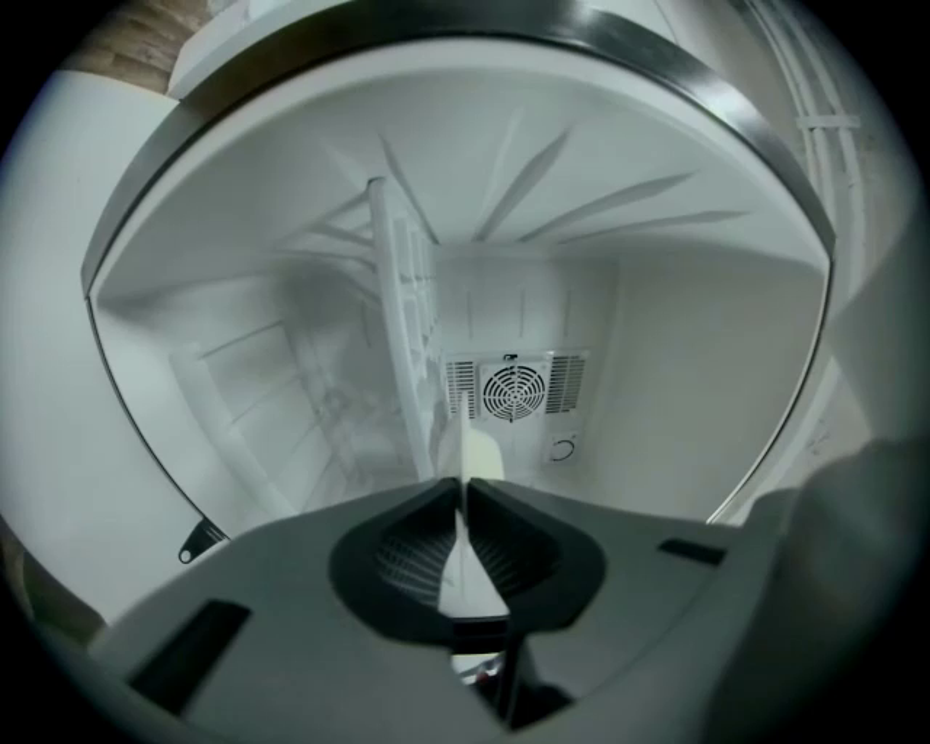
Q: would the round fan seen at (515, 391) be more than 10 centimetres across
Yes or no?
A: No.
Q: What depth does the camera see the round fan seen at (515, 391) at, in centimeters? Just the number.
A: 27.4
